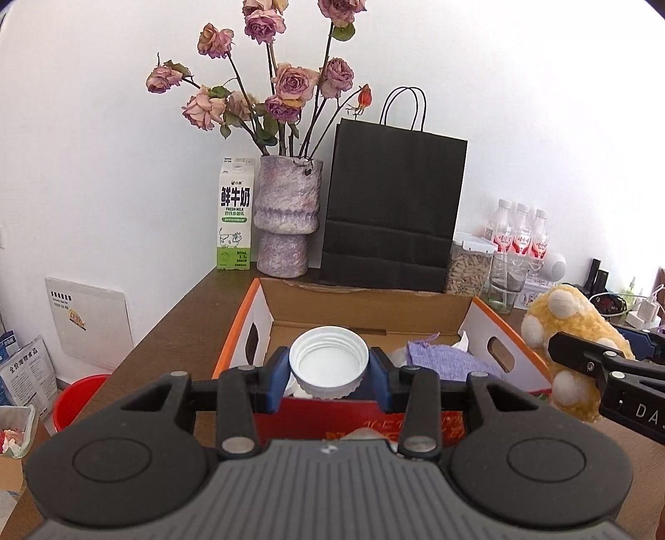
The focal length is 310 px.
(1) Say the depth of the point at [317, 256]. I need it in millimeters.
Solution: Somewhere near 693 mm.
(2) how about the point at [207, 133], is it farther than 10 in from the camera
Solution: yes
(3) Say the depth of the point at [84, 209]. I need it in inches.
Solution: I'd estimate 27 in.
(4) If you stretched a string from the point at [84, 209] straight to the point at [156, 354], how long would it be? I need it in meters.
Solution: That's roughly 0.69 m.
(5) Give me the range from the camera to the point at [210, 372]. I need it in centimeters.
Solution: Around 33 cm.
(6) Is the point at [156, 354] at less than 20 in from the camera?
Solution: yes
